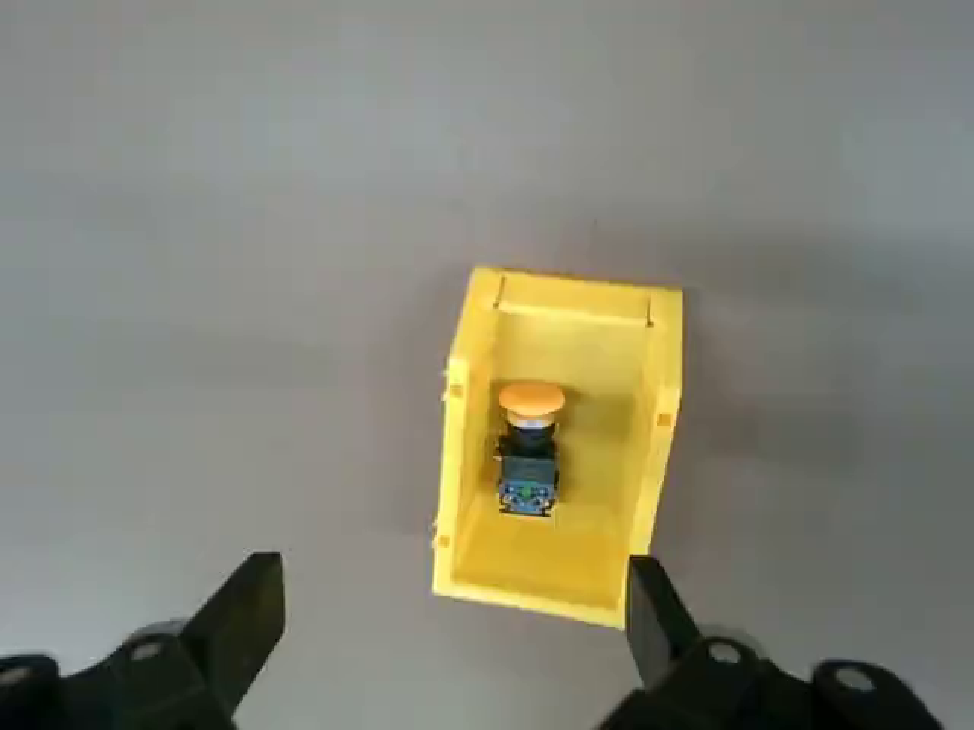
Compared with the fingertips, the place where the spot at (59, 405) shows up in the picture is higher.
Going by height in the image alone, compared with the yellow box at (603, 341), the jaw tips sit lower.
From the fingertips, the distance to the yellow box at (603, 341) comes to 8.9 in.
